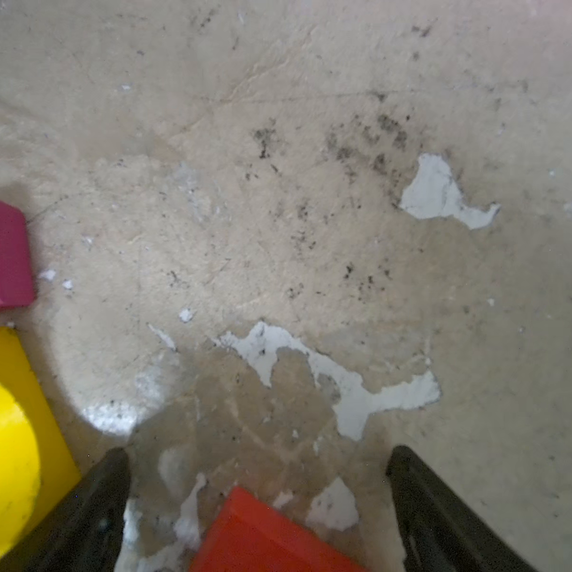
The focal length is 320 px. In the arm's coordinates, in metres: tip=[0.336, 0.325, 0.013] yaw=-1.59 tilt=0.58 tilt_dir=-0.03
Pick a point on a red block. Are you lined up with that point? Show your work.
Red block: pixel (253, 541)
Spot straight below the gripper: (253, 462)
Offset right in the image: about -0.001 m
Offset up in the image: about -0.015 m
Image right, in the arm's axes = (cos(yaw), sin(yaw)) = (cos(-1.59), sin(-1.59)) = (-0.019, -1.000)
Image up, in the arm's axes = (-sin(yaw), cos(yaw)) = (1.000, -0.019)
Move = offset right * image right + offset up * image up = -0.001 * (-0.019, -1.000) + (-0.015) * (1.000, -0.019) = (-0.015, 0.001) m
Goal = tip + move = (0.336, 0.325) + (-0.015, 0.001) = (0.321, 0.326) m
Length of the move = sqrt((-0.015)^2 + 0.001^2) = 0.015 m
Lined up (within 0.02 m)? 0.015 < 0.02, so yes
